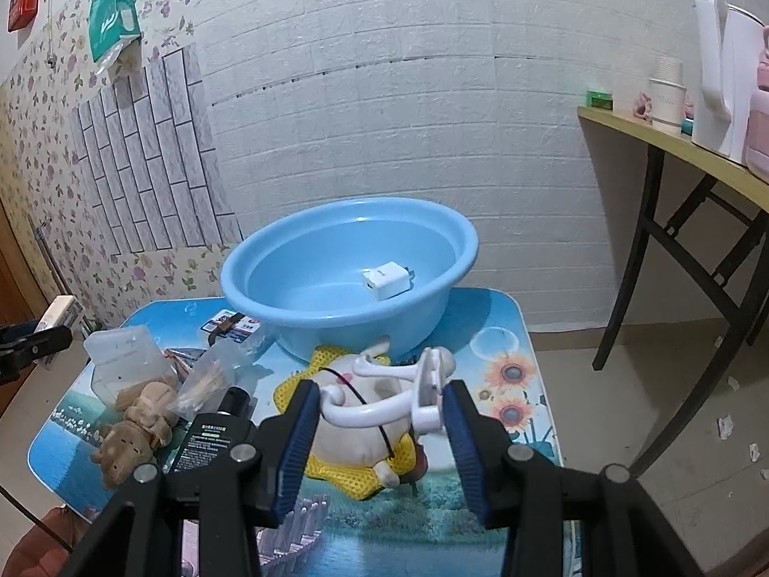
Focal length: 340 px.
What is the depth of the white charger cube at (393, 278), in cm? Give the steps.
Actual size ≈ 5.3 cm
Opposite edges: (367, 286), (411, 273)
Size in pixels = √((411 - 367)² + (286 - 273)²) = 46 px
Depth = focal length · actual size / size in pixels = 340 · 5.3 / 46 = 39.2 cm
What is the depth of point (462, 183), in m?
0.739
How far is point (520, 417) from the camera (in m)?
0.241
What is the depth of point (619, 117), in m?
0.418
